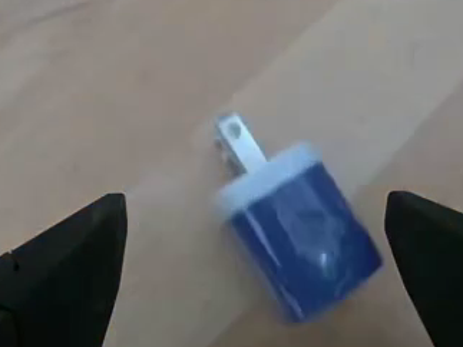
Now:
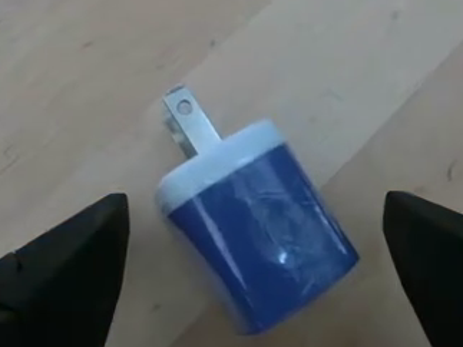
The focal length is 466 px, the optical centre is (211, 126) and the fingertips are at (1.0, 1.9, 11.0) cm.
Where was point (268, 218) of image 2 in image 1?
[307, 227]
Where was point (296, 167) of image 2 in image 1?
[331, 183]
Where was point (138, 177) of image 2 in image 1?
[192, 190]
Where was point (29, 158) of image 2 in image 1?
[96, 173]
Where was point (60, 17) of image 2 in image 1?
[120, 49]
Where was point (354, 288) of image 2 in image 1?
[382, 290]
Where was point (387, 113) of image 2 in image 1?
[408, 134]
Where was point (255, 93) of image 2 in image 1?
[292, 117]
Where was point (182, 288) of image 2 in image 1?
[232, 286]
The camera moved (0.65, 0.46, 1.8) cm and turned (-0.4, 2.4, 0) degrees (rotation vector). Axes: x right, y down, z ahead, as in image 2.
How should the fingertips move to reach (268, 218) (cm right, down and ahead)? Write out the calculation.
In image 1: (307, 227)
Lens distortion: small
With the camera's turn undone = (307, 227) rotated by (0.4, -2.4, 0) degrees = (287, 223)
Shift in x = 287 - 268 = 19 px
Pixels from centre = 287 - 211 = 76 px
Depth = (focal length × move right - pixels from centre × move ahead) / shift = (466 × 0.65 - 76 × 1.8) / 19 = (302.9 - 136.8) / 19 = 166.1 / 19 = 8.7 cm
Right of the camera = (x - centre x) × depth / focal length = (268 - 211) × 8.7 / 466 = 1.1 cm
Down from the camera = (y - centre y) × depth / focal length = (218 - 126) × 8.7 / 466 = 1.7 cm
Offset = (right, down, depth) - fingertips = (1.1, 1.7, 8.7) - (1.0, 1.9, 11.0) = (0.1, -0.2, -2.3) cm
If I closed now, would that point be between the fingertips? yes
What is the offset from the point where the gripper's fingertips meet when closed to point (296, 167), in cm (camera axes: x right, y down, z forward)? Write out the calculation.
In image 1: (331, 183)
Lens distortion: small
With the camera's turn undone = (331, 183) rotated by (0.4, -2.4, 0) degrees = (310, 179)
Shift in x = 310 - 296 = 14 px
Pixels from centre = 310 - 211 = 99 px
Depth = (focal length × move right - pixels from centre × move ahead) / shift = (466 × 0.65 - 99 × 1.8) / 14 = (302.9 - 178.2) / 14 = 124.7 / 14 = 8.9 cm
Right of the camera = (x - centre x) × depth / focal length = (296 - 211) × 8.9 / 466 = 1.6 cm
Down from the camera = (y - centre y) × depth / focal length = (167 - 126) × 8.9 / 466 = 0.8 cm
Offset = (right, down, depth) - fingertips = (1.6, 0.8, 8.9) - (1.0, 1.9, 11.0) = (0.6, -1.1, -2.1) cm
If I closed now, would that point be between the fingertips? maybe
